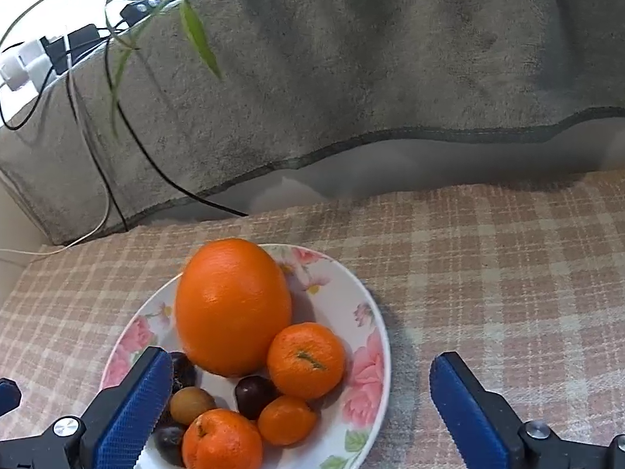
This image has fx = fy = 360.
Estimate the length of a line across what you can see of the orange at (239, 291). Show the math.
Actual span ~ 7.1 cm
Edge pixels: (194, 364), (264, 251)
Span in pixels = sqrt((264 - 194)**2 + (364 - 251)**2) = 133 px
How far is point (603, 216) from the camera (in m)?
0.184
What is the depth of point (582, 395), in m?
0.127
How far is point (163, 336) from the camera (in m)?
0.228
